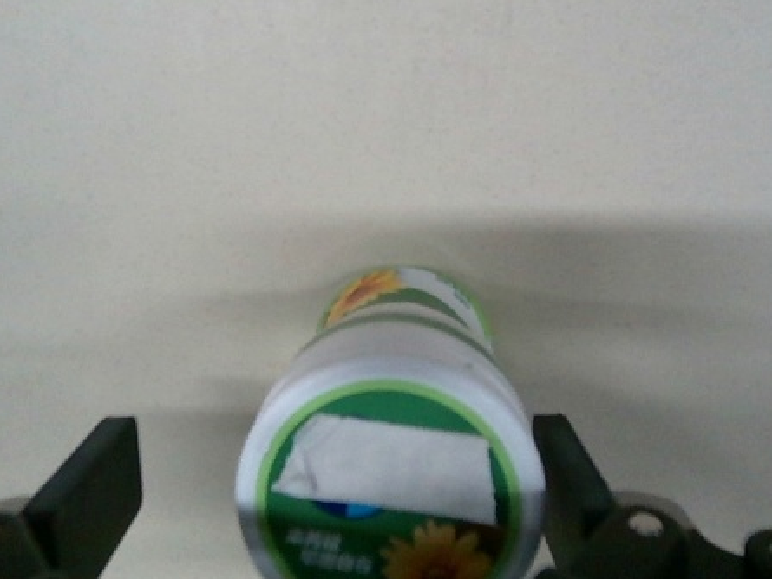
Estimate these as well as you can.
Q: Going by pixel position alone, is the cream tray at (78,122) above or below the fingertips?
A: Above.
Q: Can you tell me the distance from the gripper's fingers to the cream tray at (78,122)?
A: Roughly 11.8 centimetres.
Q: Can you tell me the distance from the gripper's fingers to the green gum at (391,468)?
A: Roughly 4.3 centimetres.
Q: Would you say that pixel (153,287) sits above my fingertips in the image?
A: Yes.
